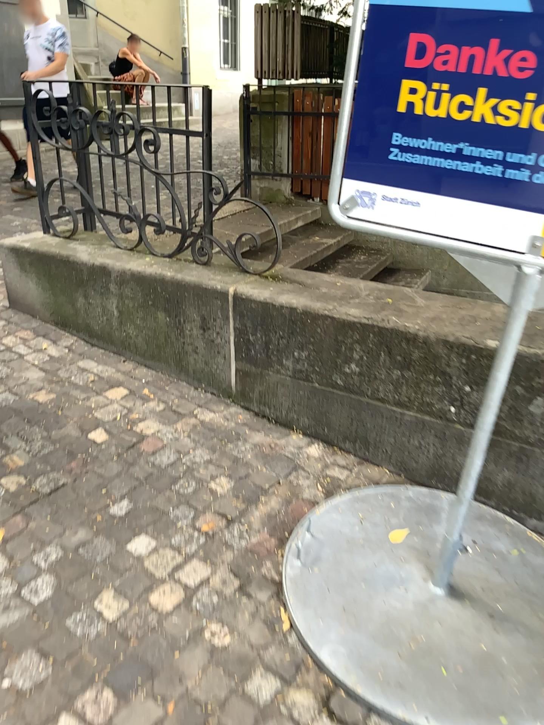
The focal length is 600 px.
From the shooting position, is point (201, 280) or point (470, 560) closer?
point (470, 560)

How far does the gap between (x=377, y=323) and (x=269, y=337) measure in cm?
49

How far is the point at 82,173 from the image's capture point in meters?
3.76

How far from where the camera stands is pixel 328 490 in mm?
2252

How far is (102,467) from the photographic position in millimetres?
2270

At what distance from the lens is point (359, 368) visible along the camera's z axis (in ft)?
7.61

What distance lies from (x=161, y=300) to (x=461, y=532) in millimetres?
1612

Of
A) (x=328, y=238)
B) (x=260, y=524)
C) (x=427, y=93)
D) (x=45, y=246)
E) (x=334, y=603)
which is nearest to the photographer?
(x=427, y=93)

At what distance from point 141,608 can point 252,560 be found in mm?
372

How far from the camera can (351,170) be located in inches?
60.6

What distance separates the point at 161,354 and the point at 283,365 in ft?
2.31

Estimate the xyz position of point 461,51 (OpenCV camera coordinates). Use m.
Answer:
(0.42, -0.67, 1.33)

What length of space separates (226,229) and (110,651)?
3377mm

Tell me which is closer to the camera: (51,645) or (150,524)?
(51,645)

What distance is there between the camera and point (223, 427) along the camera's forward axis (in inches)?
102

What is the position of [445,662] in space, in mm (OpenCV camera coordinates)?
(457, 809, 1583)

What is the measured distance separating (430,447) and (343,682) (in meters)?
0.99

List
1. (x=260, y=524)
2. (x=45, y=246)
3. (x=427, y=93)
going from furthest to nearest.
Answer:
1. (x=45, y=246)
2. (x=260, y=524)
3. (x=427, y=93)

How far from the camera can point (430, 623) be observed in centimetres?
169

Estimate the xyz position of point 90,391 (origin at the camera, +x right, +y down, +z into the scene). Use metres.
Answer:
(-0.82, 0.17, 2.75)

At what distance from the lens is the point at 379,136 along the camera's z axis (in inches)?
57.5

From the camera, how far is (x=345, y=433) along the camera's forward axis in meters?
2.45

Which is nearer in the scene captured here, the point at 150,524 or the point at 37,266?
the point at 150,524
